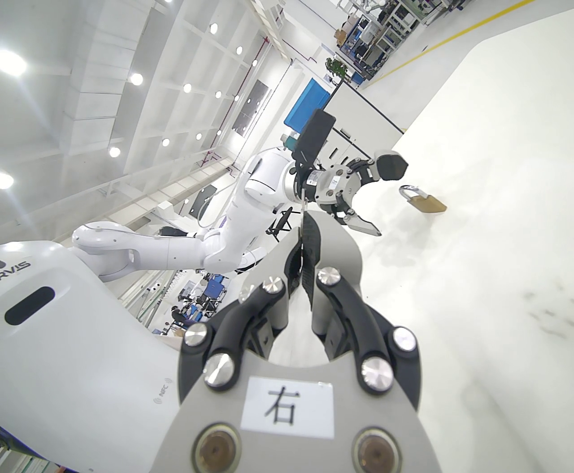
Work out how far point (385, 253) is from point (399, 313). Give it in inches. Tell me briefly.
=> My estimate is 4.3 inches.
What is the direct line distance between point (296, 247) and point (523, 204)? Give it in inches. Tell me briefly.
=> Approximately 9.2 inches.
Okay, how far behind point (350, 333) does point (385, 253) sit? Give it in inches. Tell me briefly.
=> That's about 11.0 inches.
Depth of point (296, 247) from the viewer? Give it in inches. Tell me briefly.
=> Roughly 4.4 inches from the viewpoint.
Which is further off, point (523, 204) or point (311, 228)? Tell me briefly.
=> Probably point (523, 204).
depth of point (399, 313)
Give it in inches. Tell me briefly.
=> It's roughly 10.3 inches from the lens.
camera to point (265, 289) distance pls
Give it in inches. Tell me briefly.
=> Around 3.3 inches.
